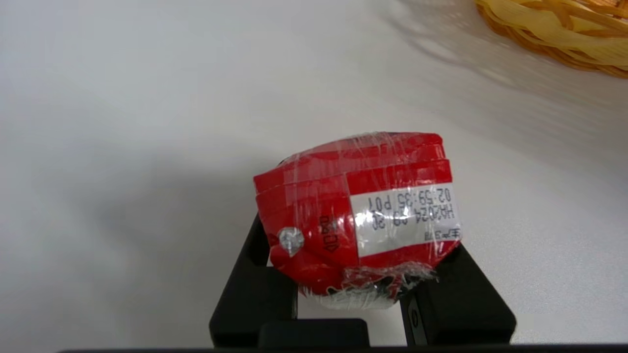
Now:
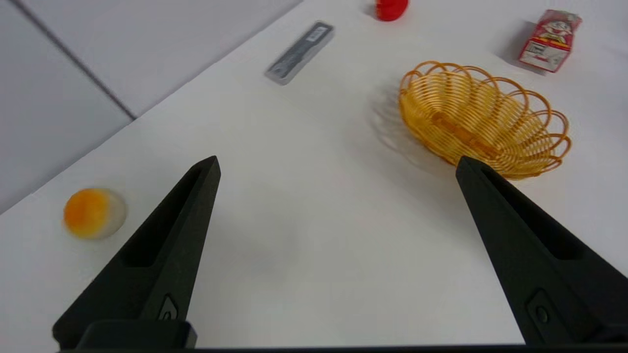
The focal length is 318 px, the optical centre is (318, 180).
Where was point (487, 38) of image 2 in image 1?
out of view
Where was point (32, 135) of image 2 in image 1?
out of view
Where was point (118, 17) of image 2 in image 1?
out of view
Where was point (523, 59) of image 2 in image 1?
out of view
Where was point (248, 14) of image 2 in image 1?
out of view
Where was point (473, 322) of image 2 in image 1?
out of view
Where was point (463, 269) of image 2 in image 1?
out of view
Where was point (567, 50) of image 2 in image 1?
out of view
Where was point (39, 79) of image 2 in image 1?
out of view
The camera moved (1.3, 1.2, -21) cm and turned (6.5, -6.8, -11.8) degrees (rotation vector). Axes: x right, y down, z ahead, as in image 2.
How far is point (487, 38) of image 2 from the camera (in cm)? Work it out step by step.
In image 1: out of view, so can't triangulate
Depth by eye: about 44.6 cm
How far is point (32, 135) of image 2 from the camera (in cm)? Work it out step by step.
In image 1: out of view, so can't triangulate
Depth by eye: about 38.0 cm
